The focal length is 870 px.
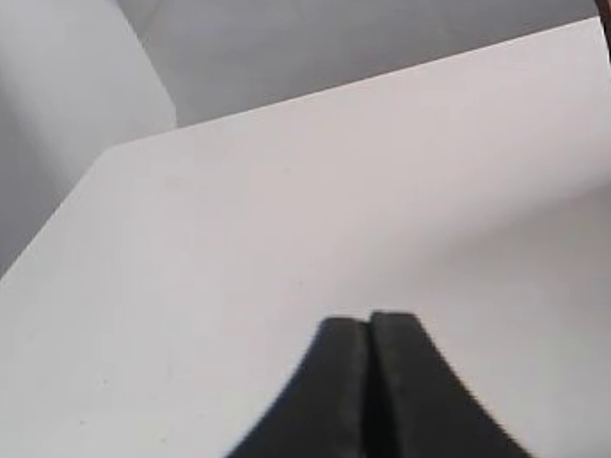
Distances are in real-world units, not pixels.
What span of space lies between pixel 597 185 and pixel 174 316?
25.3 centimetres

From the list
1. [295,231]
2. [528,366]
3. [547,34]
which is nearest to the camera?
[528,366]

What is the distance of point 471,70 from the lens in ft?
2.090

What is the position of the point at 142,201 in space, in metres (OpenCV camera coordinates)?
(-0.122, -0.021, 0.667)

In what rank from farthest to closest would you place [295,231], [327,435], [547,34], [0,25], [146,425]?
[0,25] > [547,34] > [295,231] > [146,425] > [327,435]

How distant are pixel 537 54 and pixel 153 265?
30.7cm

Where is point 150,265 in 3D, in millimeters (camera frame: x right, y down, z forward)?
(-102, 24, 586)

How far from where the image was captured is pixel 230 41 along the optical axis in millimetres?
839

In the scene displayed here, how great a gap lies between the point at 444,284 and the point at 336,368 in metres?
0.357

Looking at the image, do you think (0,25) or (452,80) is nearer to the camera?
(452,80)

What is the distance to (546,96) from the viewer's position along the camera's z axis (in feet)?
1.844

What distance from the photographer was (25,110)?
31.57 inches

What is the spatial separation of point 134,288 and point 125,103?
33.7 cm

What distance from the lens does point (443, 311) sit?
43.3 centimetres

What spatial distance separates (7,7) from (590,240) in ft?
1.816

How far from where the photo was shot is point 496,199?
49.1cm

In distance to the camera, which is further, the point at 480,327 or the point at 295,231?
the point at 295,231

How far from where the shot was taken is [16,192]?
86.8 cm

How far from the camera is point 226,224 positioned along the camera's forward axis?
591 mm

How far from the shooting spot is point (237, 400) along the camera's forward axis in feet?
1.454

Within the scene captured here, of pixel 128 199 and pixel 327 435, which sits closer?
pixel 327 435

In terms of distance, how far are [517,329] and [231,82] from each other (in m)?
0.534

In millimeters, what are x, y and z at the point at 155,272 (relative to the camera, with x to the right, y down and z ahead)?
(-96, 28, 574)
